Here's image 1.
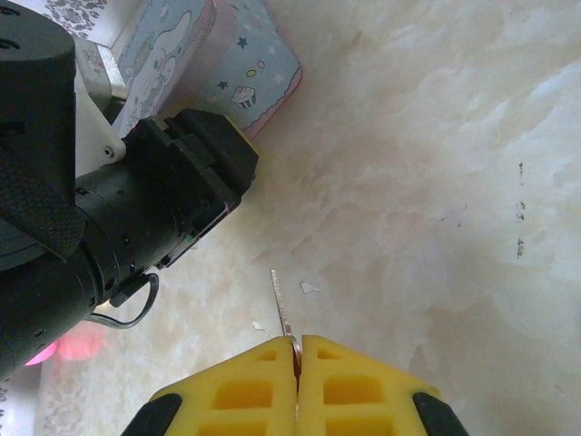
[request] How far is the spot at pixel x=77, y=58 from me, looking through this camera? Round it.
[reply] 7 inches
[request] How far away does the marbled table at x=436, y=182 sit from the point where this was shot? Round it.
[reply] 7 inches
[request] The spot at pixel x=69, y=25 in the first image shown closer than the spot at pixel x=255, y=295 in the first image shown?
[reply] No
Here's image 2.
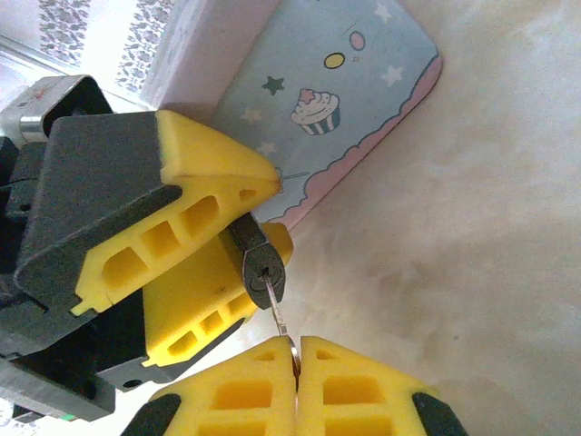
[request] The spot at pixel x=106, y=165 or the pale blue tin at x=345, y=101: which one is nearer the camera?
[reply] The spot at pixel x=106, y=165
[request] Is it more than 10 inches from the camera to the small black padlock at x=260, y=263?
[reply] No
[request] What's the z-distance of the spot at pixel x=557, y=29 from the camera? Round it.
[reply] 4 inches
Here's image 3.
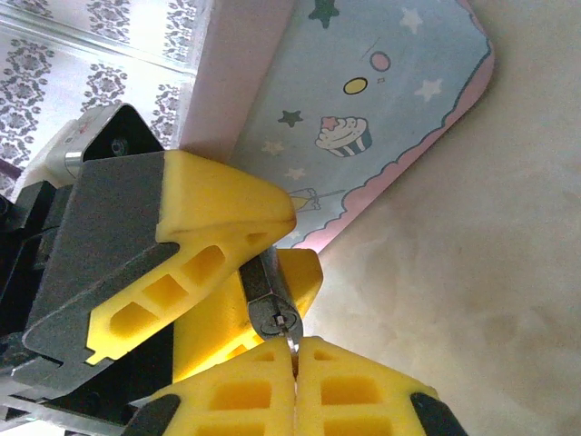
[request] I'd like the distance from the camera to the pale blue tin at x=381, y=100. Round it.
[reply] 4 inches
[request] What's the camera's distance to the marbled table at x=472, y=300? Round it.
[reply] 4 inches
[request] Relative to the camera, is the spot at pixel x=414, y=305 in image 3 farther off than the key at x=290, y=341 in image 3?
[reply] Yes
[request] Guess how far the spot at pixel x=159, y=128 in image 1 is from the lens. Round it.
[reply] 7 inches
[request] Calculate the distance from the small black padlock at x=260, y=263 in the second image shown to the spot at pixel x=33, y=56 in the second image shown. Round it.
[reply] 33 inches
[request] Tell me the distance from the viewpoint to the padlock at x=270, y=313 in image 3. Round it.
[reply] 4 inches
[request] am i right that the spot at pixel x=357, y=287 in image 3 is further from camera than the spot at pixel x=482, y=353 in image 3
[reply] Yes
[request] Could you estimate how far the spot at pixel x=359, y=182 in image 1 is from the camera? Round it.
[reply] 8 inches
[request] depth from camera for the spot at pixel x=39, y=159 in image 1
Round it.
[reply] 4 inches
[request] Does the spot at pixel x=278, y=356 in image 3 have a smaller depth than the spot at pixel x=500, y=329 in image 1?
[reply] Yes
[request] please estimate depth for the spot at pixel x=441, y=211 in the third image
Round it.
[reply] 4 inches
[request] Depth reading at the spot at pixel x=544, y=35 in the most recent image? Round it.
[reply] 3 inches
